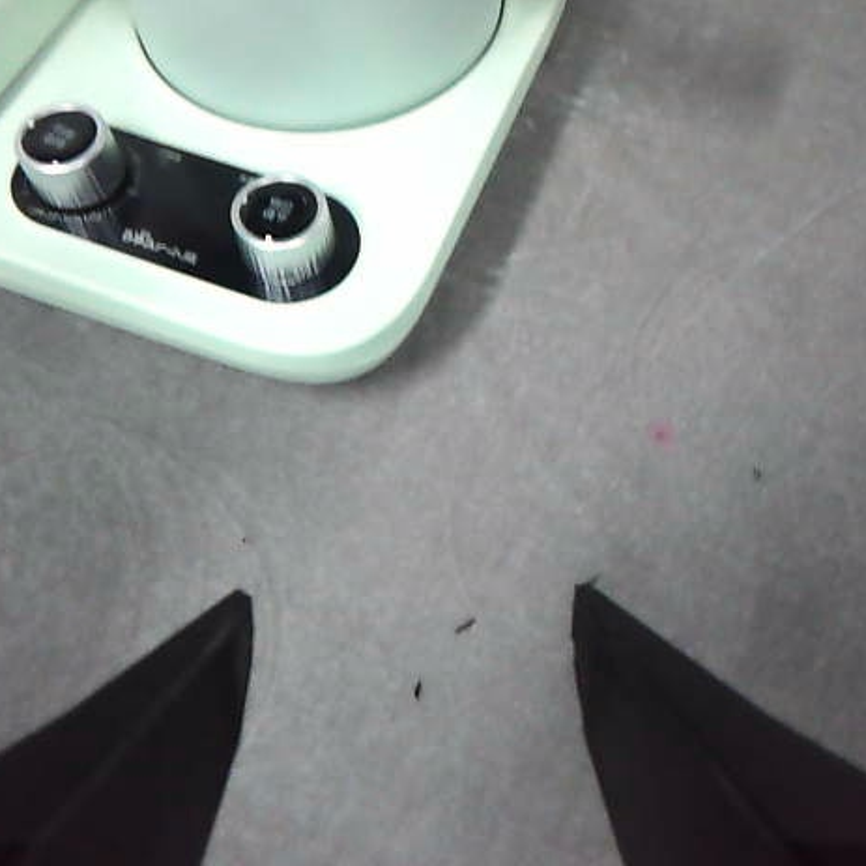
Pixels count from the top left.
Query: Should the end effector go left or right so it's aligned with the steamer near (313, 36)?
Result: left
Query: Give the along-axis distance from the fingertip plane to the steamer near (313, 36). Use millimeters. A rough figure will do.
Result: approx. 213 mm
